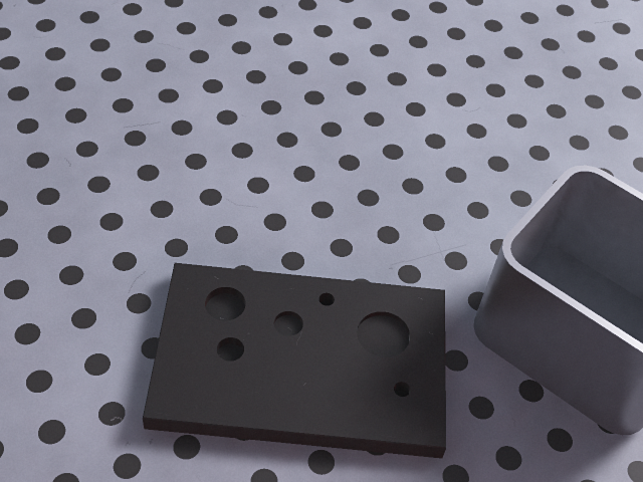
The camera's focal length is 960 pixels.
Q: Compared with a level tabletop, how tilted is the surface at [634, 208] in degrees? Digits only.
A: 90
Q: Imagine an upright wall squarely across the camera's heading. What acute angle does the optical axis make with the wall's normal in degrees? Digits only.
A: 52
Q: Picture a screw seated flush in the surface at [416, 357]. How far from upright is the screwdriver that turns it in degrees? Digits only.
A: 0
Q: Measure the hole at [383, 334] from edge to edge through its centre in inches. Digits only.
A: 1
